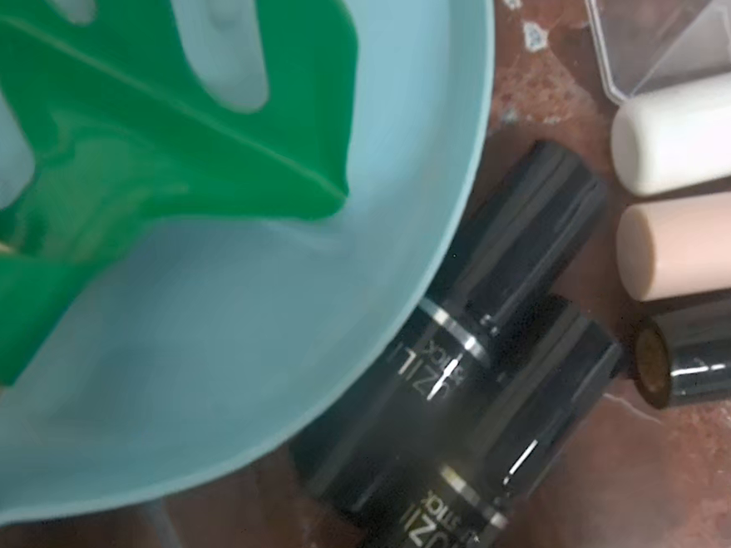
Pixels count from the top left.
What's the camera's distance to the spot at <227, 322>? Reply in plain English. Relative to the camera, the spot at <227, 322> sits at a depth of 11.5 cm.
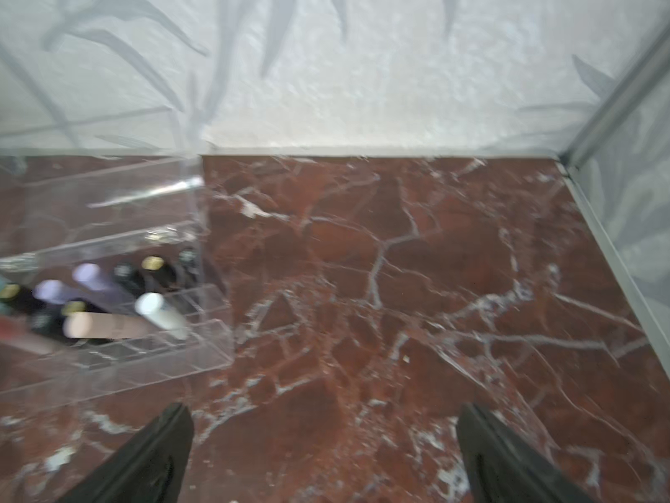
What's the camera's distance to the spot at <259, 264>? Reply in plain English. Relative to the camera, the spot at <259, 264> sits at a depth of 34.1 cm.
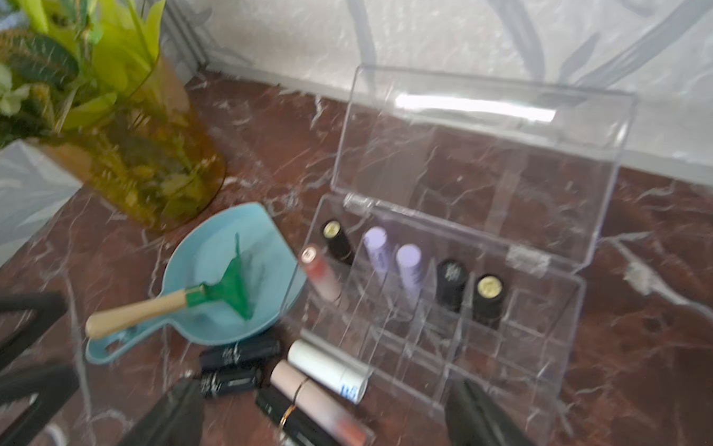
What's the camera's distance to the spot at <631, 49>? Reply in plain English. Relative to the camera, the spot at <631, 49> sits at a depth of 31.9 cm.
